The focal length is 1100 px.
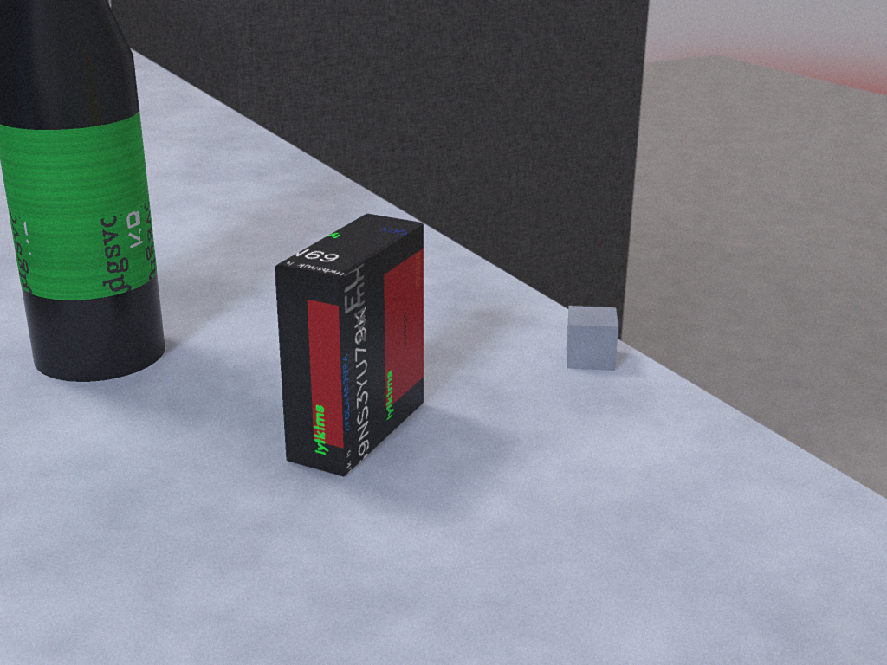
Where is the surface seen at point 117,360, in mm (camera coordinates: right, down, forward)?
(-147, 13, 495)

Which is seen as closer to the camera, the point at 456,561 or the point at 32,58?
the point at 456,561

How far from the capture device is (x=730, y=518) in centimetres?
40.0

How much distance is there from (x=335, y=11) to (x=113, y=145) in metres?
0.886

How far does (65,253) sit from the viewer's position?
0.468m

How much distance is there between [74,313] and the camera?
1.575 ft

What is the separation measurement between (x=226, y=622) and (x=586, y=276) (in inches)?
52.85

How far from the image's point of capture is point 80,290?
47.6cm

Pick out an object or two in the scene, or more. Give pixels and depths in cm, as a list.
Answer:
- cube [592, 338]: 50.3 cm

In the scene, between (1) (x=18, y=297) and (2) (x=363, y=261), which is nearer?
(2) (x=363, y=261)

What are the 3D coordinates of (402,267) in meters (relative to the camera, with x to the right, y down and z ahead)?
(-0.016, -0.025, 0.433)

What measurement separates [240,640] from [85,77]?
9.39 inches

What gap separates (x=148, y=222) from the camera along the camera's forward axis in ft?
1.617

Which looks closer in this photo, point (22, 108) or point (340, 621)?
point (340, 621)

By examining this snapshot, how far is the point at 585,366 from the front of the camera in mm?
509

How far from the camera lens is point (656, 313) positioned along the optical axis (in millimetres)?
2821

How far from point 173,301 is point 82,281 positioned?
0.344 feet

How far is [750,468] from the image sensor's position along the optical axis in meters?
0.431
